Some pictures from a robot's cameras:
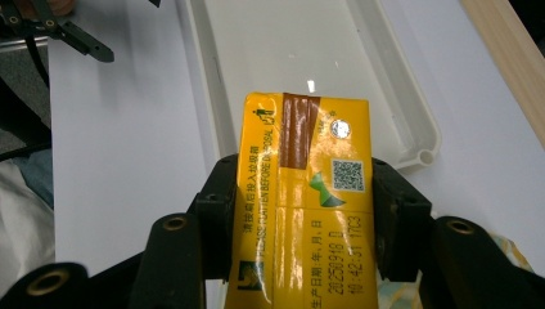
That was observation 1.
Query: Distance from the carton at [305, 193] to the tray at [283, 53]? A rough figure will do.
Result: approximately 0.27m
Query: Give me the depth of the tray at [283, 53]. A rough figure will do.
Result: approximately 0.33m
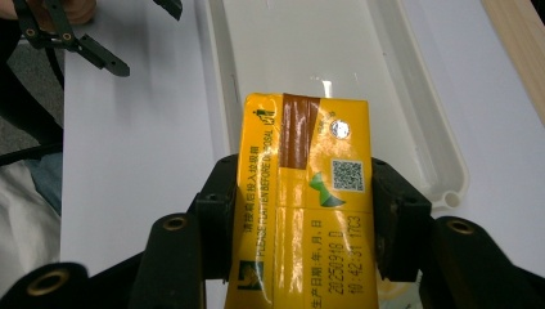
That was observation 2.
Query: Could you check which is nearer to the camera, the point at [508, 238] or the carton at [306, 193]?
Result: the carton at [306, 193]
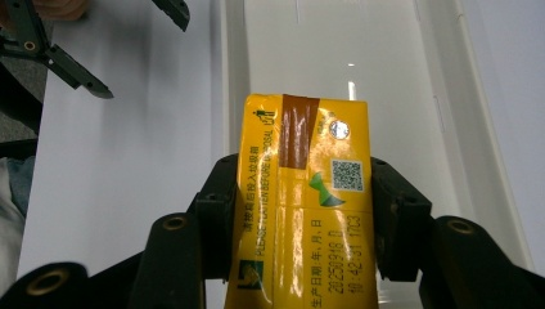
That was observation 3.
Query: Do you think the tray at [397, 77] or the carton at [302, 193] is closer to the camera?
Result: the carton
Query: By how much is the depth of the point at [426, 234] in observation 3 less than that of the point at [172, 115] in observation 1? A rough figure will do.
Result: 0.23m
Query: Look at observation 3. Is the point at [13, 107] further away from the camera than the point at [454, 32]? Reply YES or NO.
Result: YES
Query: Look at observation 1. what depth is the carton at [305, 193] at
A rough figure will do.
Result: approximately 0.08m
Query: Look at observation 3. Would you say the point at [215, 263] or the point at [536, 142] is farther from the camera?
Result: the point at [536, 142]
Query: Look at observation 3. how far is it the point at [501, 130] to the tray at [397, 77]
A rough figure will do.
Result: approximately 0.11m
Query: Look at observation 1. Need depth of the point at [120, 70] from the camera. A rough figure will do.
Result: approximately 0.32m
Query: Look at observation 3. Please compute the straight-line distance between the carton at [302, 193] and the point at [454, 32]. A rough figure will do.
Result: approximately 0.25m
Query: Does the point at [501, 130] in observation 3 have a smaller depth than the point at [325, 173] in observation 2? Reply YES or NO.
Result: NO
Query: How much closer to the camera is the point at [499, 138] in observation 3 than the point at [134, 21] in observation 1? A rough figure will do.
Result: 0.09m
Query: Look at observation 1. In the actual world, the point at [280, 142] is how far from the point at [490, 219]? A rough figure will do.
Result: approximately 0.29m
